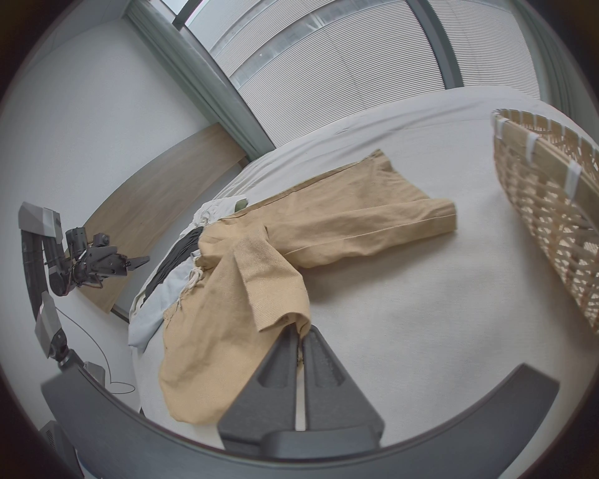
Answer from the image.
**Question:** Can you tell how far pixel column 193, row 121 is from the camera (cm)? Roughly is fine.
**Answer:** The camera is 97 centimetres from pixel column 193, row 121.

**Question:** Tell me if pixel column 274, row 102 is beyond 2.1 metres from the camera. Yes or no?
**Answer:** no

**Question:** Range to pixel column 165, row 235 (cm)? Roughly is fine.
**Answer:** About 80 centimetres.

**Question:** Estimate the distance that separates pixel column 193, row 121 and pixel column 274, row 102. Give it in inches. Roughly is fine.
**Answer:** The distance is about 26 inches.

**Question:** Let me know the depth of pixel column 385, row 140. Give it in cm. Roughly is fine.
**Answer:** 30 centimetres or so.

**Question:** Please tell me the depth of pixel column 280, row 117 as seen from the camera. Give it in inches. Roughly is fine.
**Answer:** The depth is 42 inches.

